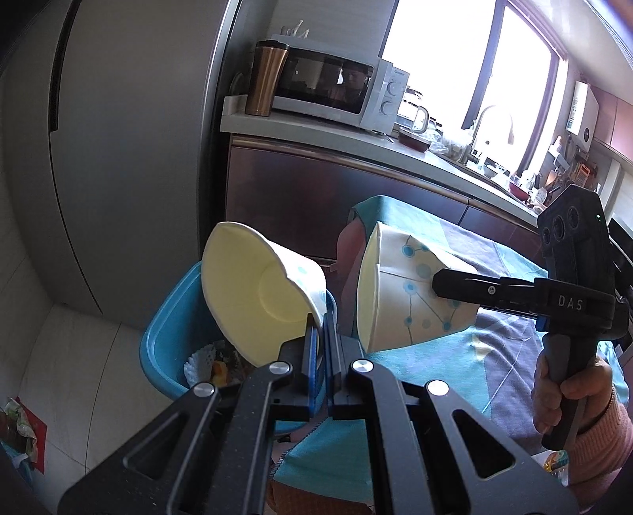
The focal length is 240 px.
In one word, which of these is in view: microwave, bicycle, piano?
Microwave
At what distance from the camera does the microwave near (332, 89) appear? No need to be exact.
about 24 inches
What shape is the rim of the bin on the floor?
Rounded
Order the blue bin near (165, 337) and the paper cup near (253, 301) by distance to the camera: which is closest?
the paper cup
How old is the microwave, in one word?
Unknown
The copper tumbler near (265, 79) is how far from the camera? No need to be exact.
about 18 inches
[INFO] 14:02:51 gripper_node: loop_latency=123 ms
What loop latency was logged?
123 ms
